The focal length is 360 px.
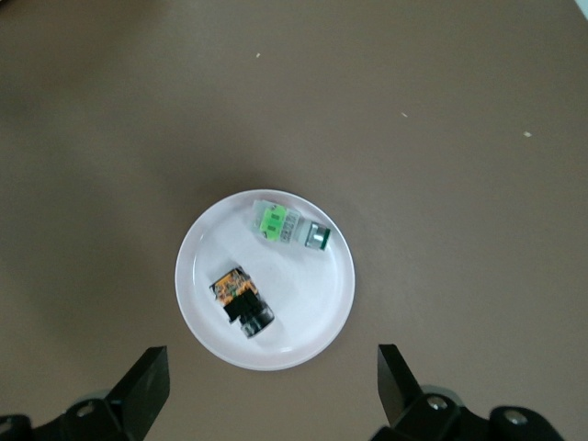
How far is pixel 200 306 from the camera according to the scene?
378mm

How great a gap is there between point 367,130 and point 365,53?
0.082 metres

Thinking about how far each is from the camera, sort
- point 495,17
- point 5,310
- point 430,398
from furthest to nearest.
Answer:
point 5,310, point 495,17, point 430,398

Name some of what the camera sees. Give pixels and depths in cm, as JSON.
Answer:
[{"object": "pink plate", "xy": [207, 248], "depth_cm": 37.8}, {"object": "orange switch", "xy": [242, 302], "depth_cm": 35.2}]

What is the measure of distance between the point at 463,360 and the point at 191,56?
435 mm

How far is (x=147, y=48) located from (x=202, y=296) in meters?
0.275

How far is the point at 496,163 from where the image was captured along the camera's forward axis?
1.208 feet

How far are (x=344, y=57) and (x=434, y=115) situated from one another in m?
0.113

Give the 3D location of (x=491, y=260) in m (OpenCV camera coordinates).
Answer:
(0.205, 0.040, 0.370)

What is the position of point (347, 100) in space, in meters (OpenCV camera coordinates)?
(0.054, -0.128, 0.374)

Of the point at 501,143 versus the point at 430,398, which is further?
the point at 501,143

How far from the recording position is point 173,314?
38.6 cm

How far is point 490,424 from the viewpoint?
0.098 metres

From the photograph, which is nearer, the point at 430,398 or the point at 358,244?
the point at 430,398

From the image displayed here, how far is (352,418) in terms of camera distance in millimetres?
378

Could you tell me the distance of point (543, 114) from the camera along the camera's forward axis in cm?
36.5

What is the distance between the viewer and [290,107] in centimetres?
37.7

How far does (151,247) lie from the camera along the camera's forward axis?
15.17 inches
